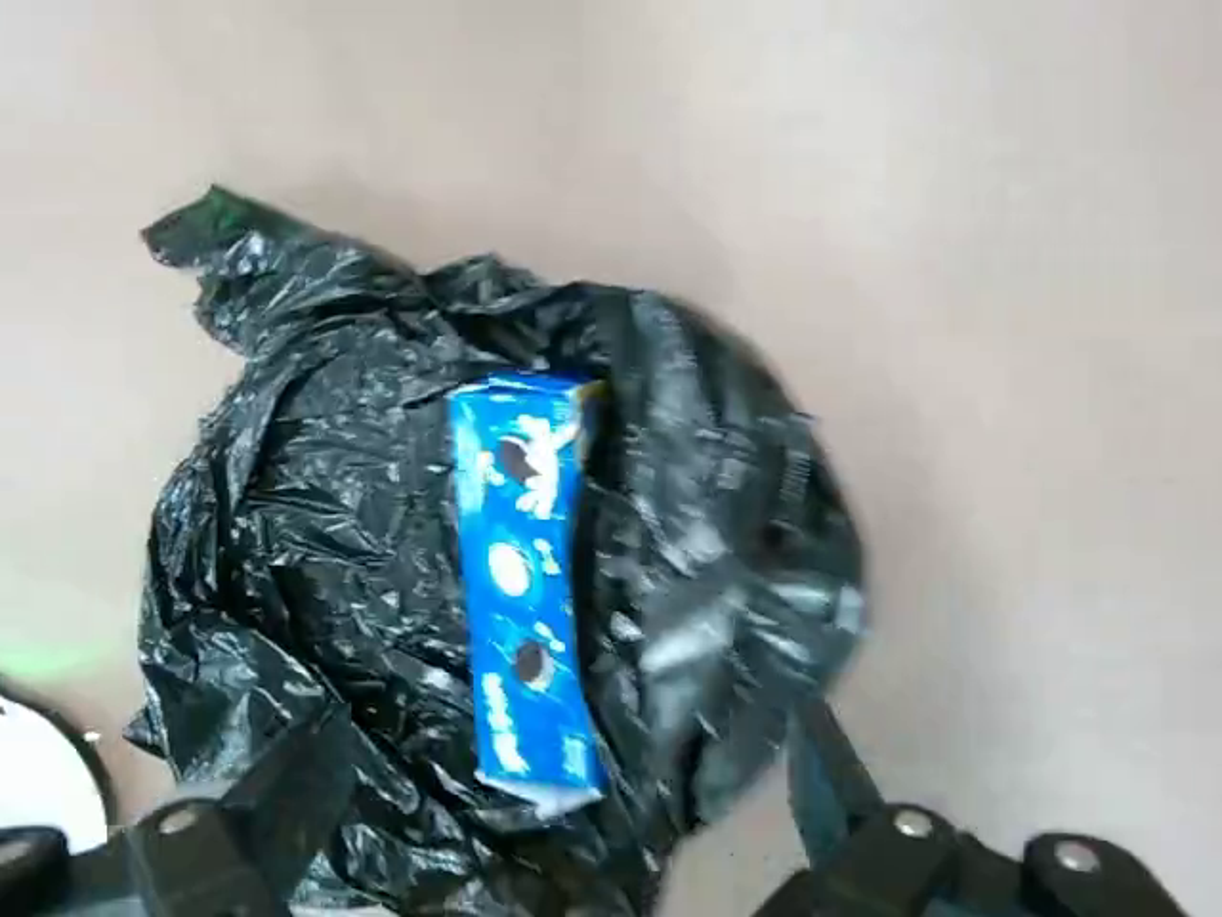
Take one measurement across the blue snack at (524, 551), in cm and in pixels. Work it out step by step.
Real span ~ 18.6 cm
Edges: (522, 373), (529, 801)
Span in pixels = sqrt((529 - 522)**2 + (801 - 373)**2) = 428 px
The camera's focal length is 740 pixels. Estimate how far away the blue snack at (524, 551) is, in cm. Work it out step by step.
Depth = focal length * real span / span in pixels = 740 * 18.6 / 428 = 32.2 cm
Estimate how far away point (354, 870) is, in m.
0.371
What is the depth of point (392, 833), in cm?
37.9
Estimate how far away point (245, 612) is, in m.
0.408
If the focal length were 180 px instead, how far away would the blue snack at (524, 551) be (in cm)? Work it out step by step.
Depth = focal length * real span / span in pixels = 180 * 18.6 / 428 = 7.8 cm
